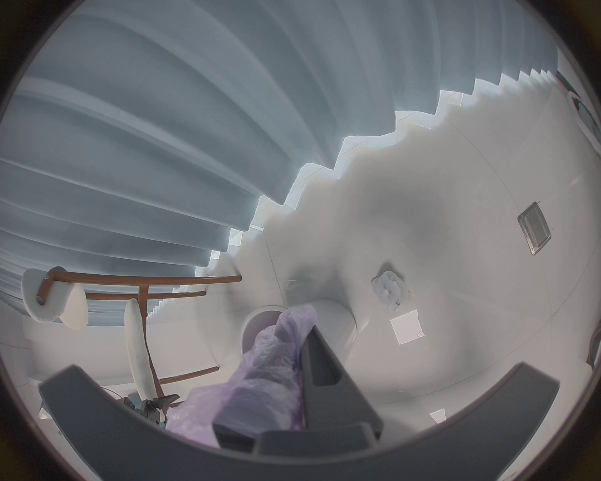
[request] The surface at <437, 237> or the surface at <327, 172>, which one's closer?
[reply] The surface at <437, 237>
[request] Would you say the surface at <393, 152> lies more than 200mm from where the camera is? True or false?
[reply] True
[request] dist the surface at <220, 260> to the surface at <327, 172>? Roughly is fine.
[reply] Around 644mm
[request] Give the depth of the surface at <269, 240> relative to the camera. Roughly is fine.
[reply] Around 615mm
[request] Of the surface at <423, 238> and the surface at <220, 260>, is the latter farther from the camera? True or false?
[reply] True
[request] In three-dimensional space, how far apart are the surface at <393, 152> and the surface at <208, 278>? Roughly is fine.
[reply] Around 753mm
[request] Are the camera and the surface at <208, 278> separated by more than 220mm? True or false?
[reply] True
